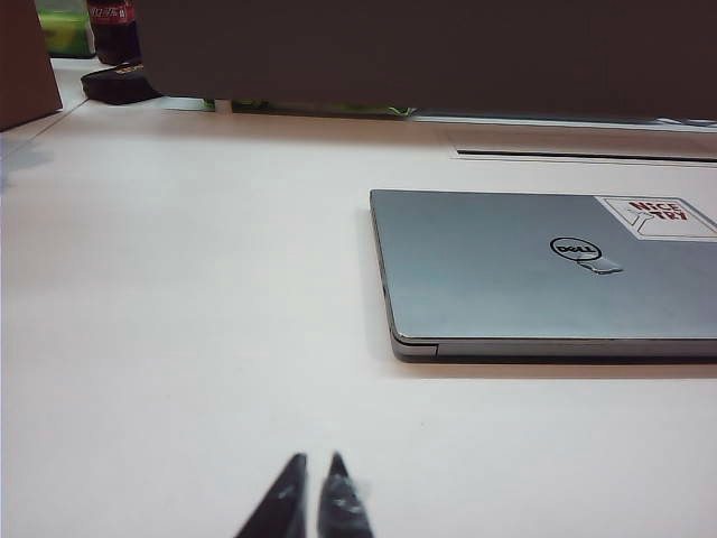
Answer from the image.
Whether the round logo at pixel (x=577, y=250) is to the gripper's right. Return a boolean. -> True
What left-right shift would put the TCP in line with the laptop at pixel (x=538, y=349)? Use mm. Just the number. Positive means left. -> -115
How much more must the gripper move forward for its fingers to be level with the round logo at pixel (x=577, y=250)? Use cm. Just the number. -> 31.1
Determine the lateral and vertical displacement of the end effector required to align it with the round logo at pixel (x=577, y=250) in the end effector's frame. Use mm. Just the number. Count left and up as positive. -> (-178, -109)
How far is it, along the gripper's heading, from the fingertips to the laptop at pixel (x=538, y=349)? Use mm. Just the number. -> 195
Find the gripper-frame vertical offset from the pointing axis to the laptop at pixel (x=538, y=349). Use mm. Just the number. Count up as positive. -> -121
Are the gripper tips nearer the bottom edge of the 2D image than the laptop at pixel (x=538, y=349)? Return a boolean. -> True
